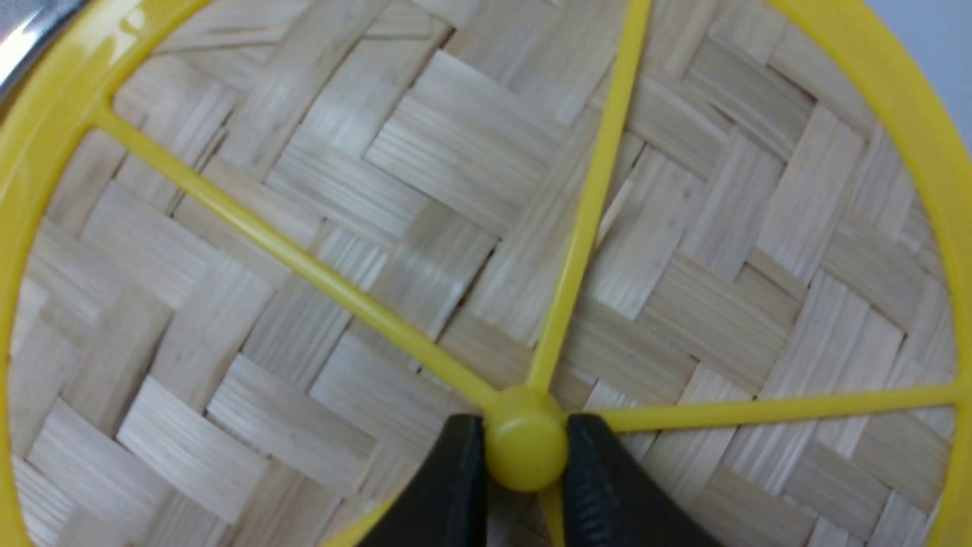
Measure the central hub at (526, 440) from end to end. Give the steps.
Real size ≈ 1.8 cm
Edge pixels: (526, 387), (526, 491)
Size in the image = 491 − 387 = 104 px
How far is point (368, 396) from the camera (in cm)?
12.5
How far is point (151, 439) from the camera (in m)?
0.123
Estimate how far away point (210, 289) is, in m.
0.125
